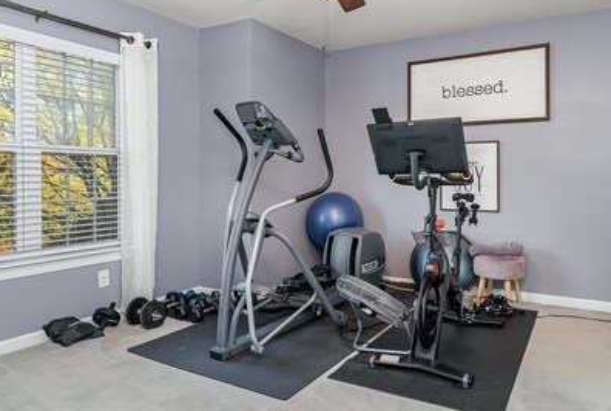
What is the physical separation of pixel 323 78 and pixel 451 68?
1.50 metres

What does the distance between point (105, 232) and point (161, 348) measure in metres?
1.16

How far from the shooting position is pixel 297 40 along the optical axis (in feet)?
15.6

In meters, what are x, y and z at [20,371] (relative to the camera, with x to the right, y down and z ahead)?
(-1.67, 0.97, 2.89)

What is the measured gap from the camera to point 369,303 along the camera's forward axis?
276 cm

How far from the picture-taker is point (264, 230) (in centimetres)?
313

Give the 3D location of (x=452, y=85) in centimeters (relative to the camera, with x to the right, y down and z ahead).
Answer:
(150, -122, 439)

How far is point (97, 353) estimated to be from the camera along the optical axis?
3149 millimetres

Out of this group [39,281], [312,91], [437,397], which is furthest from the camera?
[312,91]

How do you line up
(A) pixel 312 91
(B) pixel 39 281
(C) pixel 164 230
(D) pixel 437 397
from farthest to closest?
(A) pixel 312 91
(C) pixel 164 230
(B) pixel 39 281
(D) pixel 437 397

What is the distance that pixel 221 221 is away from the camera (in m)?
4.41

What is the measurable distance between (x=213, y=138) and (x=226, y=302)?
6.35 ft

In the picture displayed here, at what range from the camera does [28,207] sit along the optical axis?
3323mm

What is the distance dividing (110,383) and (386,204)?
314 centimetres

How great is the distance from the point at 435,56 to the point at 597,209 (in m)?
2.11

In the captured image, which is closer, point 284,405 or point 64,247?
point 284,405

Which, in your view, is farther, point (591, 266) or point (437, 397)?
point (591, 266)

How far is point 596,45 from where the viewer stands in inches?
146

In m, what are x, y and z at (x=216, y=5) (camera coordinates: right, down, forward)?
(-0.76, -1.73, 3.84)

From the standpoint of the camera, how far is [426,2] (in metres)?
3.61

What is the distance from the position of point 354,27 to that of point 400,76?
2.55ft

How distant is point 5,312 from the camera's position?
10.5 ft
